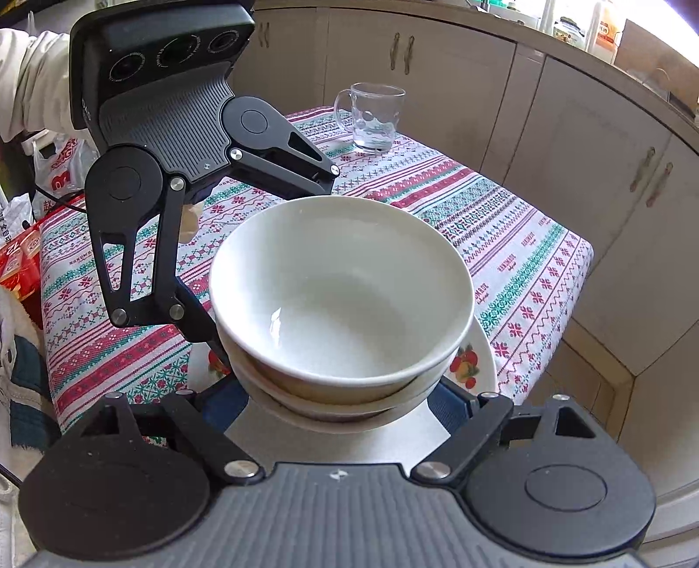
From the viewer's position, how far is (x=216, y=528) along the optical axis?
0.040 m

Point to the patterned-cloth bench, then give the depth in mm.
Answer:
[503, 227], 354 mm

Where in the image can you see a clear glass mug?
(374, 118)

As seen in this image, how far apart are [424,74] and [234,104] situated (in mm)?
952

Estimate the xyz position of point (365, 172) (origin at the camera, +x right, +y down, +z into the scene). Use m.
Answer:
(0.035, -0.171, 0.409)

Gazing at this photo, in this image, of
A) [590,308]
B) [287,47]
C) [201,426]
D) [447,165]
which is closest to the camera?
[201,426]

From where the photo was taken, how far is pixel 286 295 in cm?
14.8

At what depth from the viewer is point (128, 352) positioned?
0.218 m

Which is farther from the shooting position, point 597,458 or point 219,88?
point 219,88

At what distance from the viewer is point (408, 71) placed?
2.802 feet

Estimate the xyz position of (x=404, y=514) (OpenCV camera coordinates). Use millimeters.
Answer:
(11, 35, 44)

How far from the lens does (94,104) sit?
3.92 inches

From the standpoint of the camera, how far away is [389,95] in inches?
14.66

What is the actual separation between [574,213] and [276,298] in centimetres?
92.6

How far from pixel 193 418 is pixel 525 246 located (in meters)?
0.378

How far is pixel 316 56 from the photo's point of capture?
1.070 metres

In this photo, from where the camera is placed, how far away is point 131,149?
0.124 m

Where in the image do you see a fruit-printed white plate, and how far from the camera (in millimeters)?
(474, 363), 187 millimeters

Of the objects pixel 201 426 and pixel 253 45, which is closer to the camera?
pixel 201 426

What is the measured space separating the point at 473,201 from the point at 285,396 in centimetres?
38.3
